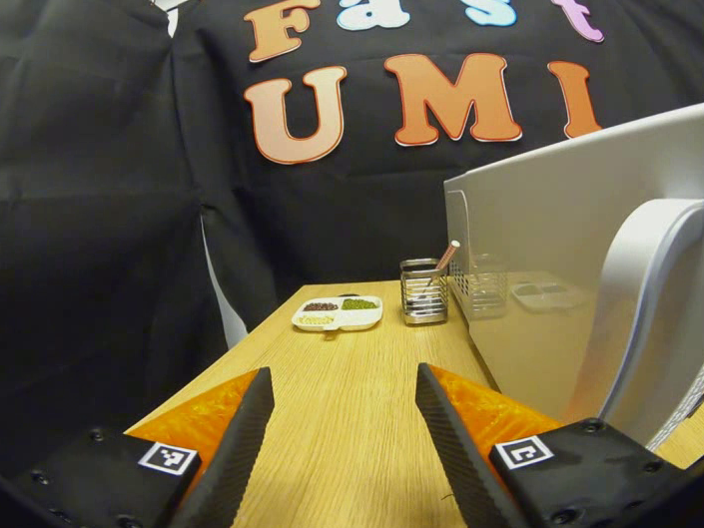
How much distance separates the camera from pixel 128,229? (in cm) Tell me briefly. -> About 63.9 centimetres.
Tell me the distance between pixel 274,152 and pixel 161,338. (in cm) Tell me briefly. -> Estimated: 69.6 centimetres.
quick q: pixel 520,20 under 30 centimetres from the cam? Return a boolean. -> False
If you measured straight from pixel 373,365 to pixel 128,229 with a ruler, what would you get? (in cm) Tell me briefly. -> 66.8 centimetres or so.
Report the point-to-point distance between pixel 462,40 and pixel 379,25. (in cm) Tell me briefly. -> Straight line: 26.4 centimetres.
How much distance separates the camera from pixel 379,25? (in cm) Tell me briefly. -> Around 71.8 centimetres.
